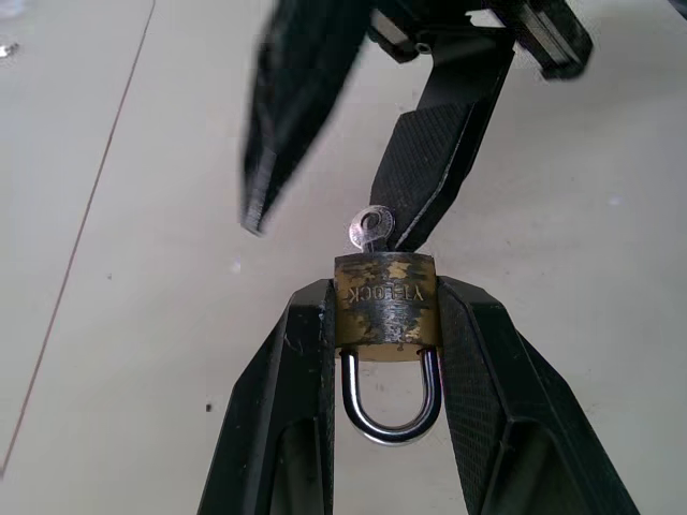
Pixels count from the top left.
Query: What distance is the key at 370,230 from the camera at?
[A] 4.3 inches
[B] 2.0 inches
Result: [A]
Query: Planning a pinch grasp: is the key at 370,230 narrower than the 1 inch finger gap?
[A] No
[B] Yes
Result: [B]
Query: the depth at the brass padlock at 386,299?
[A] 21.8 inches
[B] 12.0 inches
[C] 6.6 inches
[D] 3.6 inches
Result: [D]
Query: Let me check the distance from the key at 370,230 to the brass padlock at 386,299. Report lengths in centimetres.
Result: 2.3 centimetres
